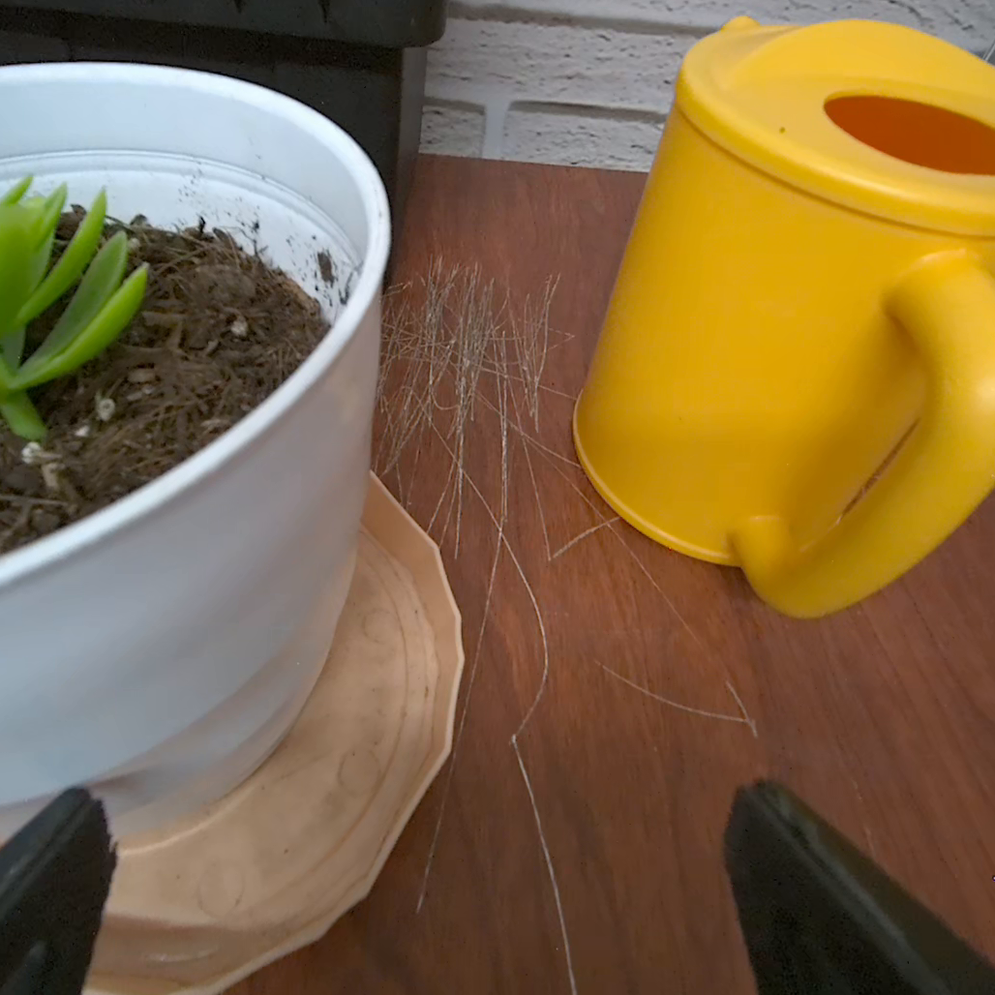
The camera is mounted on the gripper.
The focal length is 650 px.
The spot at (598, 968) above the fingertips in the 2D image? no
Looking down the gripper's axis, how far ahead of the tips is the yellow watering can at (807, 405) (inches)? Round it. approximately 3 inches
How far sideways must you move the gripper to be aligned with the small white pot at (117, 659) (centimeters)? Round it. left by 4 centimeters
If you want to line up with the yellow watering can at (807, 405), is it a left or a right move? right
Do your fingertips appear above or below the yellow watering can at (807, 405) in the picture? below
